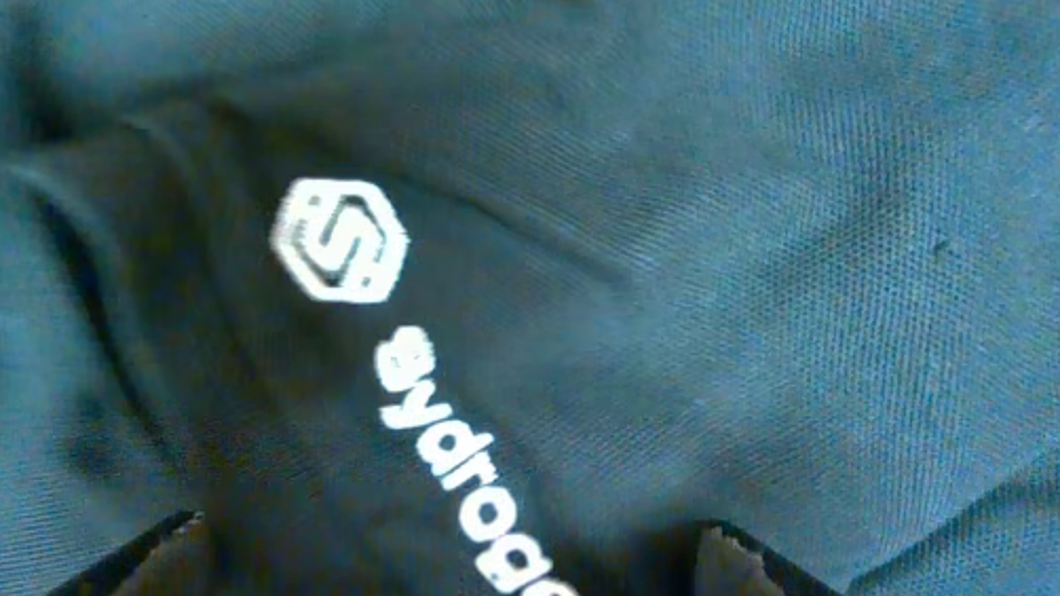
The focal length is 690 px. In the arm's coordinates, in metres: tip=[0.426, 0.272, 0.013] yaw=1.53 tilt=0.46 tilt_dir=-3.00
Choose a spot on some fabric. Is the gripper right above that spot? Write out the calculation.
Fabric: at (742, 146)
Where the gripper would land: (457, 541)
Offset right in the image: about 0.040 m
Offset up in the image: about 0.057 m
Image right, in the arm's axes = (cos(yaw), sin(yaw)) = (cos(1.53), sin(1.53)) = (0.041, 0.999)
Image up, in the arm's axes = (-sin(yaw), cos(yaw)) = (-0.999, 0.041)
Move = offset right * image right + offset up * image up = 0.040 * (0.041, 0.999) + 0.057 * (-0.999, 0.041) = (-0.055, 0.042) m
Goal = tip + move = (0.426, 0.272) + (-0.055, 0.042) = (0.371, 0.314) m
Length of the move = sqrt((-0.055)^2 + 0.042^2) = 0.069 m
Lined up (within 0.02 m)? 0.069 >= 0.02, so no
